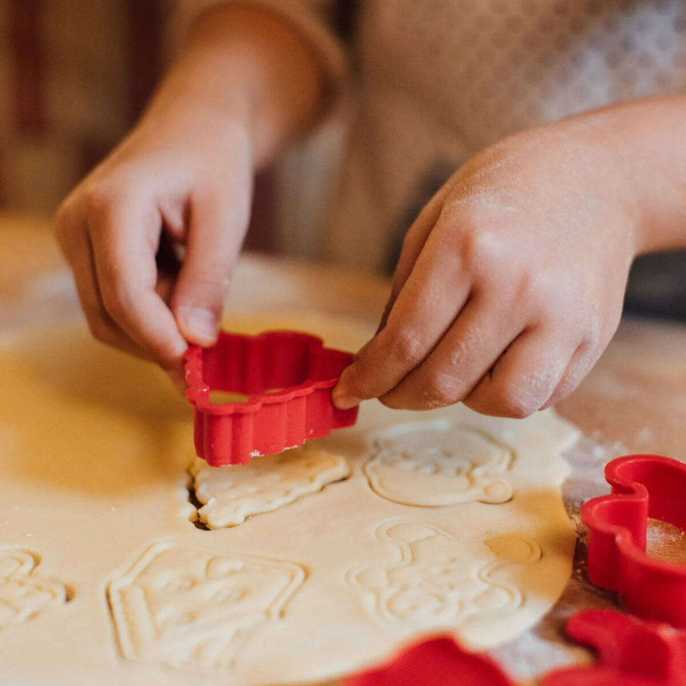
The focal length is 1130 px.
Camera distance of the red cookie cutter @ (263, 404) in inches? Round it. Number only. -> 13
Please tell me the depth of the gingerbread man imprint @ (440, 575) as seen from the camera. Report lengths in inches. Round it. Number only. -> 12
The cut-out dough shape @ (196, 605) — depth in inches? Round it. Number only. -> 12
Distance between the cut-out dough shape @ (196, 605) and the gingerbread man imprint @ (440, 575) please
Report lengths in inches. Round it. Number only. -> 3
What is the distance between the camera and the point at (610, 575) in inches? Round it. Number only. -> 12
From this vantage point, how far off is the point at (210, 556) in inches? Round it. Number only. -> 12
